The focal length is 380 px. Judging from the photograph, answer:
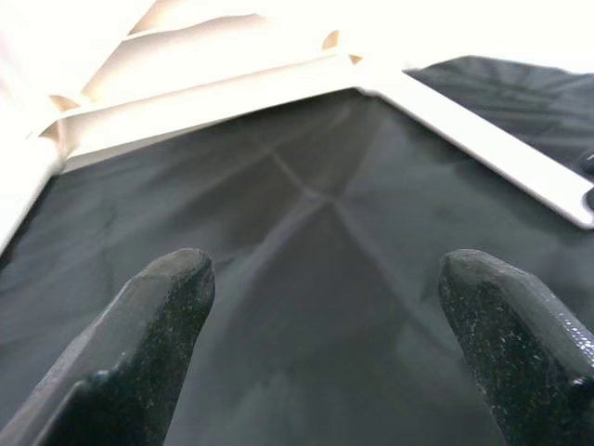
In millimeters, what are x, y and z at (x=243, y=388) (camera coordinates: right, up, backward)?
(-29, -87, -196)

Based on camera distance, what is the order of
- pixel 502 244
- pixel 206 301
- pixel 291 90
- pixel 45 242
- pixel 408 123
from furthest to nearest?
pixel 291 90
pixel 408 123
pixel 45 242
pixel 502 244
pixel 206 301

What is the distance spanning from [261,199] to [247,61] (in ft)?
0.770

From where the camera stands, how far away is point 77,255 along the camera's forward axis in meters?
0.314

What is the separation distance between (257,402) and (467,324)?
13.7 centimetres

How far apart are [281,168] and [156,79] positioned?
0.690 ft

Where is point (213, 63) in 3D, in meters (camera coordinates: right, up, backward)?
(-0.108, 0.194, -0.471)

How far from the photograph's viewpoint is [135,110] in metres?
0.462

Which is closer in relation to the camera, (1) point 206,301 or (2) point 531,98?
(1) point 206,301

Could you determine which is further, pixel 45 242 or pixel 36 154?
pixel 36 154

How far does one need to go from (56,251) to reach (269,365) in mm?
233

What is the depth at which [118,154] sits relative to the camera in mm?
457

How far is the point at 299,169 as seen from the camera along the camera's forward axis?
1.220 feet

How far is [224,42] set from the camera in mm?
465

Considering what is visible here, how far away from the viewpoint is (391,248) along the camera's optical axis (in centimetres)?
26.4

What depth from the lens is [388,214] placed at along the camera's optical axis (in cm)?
29.6

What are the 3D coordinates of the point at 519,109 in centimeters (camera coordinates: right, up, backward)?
(23.7, 12.0, -40.9)

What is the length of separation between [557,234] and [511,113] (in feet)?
0.646

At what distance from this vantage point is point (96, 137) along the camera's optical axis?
1.505 ft

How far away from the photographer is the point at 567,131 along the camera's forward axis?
0.354 metres

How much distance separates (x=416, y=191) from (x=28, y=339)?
0.988 feet

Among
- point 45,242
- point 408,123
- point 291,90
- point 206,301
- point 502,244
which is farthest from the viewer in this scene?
point 291,90
